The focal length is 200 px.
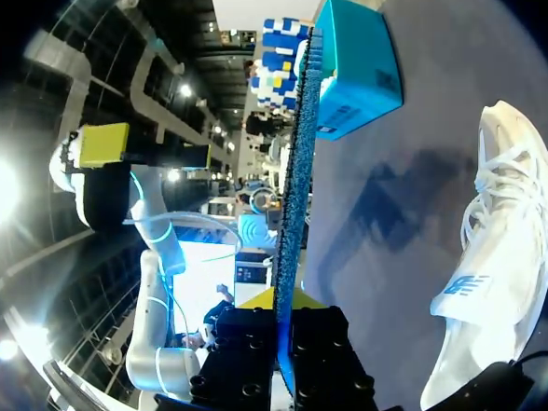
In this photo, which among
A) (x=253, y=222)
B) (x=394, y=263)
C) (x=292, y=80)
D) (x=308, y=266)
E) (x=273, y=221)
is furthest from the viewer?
(x=292, y=80)

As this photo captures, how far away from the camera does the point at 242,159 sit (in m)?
6.801

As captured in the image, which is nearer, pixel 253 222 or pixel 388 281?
pixel 388 281

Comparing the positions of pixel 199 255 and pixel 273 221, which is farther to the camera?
pixel 273 221

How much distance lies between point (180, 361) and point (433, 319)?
0.485 meters

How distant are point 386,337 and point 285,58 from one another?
433.7cm

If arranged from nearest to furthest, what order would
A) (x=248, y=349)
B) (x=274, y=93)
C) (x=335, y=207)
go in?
(x=248, y=349) → (x=335, y=207) → (x=274, y=93)

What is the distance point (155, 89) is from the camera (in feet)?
15.237

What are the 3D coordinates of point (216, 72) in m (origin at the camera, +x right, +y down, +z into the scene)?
(-2.356, -5.390, 6.350)

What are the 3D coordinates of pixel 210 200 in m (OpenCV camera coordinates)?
(-2.299, -0.183, 6.818)

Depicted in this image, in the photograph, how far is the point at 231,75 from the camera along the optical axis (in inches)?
253.64

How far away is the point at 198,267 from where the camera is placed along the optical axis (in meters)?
1.777

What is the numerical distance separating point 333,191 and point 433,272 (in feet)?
1.489

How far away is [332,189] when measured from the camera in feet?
2.091

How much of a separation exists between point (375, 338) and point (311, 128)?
1.395 feet

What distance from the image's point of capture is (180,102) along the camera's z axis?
235.48 inches

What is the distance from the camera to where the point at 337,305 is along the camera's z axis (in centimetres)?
50.3

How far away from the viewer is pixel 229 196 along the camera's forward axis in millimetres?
6935

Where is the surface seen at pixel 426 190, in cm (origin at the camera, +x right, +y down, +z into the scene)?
(23.2, -2.7, 23.4)

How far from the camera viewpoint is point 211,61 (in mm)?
5871

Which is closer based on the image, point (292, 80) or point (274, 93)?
point (292, 80)

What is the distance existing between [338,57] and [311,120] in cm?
30.2

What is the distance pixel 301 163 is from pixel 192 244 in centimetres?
199.2
